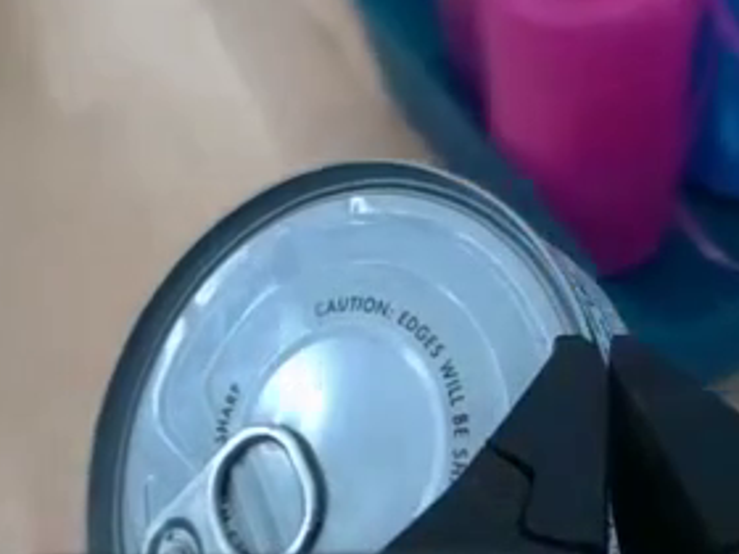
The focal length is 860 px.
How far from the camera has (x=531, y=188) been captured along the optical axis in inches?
11.84

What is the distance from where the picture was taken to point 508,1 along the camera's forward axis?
0.855 feet

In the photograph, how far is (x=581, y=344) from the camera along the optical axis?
0.101 metres

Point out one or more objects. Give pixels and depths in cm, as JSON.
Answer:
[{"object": "can", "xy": [336, 404], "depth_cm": 13.0}]

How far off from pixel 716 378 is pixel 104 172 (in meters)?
0.296

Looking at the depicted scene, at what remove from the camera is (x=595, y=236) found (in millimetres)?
318

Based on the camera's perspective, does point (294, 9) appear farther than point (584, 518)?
Yes

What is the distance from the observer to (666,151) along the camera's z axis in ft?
0.962

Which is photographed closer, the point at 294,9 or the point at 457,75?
the point at 457,75

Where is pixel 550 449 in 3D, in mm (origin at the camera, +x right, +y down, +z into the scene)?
(16, 15, 73)

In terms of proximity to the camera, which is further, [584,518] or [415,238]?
[415,238]

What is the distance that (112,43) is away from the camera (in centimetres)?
49.8

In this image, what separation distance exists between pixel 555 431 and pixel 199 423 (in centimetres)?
7.6

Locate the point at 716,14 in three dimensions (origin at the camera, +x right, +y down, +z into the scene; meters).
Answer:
(0.111, -0.085, 0.257)

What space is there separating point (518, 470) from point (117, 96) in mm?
436

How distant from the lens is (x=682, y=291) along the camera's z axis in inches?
12.98

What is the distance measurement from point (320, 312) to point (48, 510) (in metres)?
0.230

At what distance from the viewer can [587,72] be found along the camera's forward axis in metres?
0.258
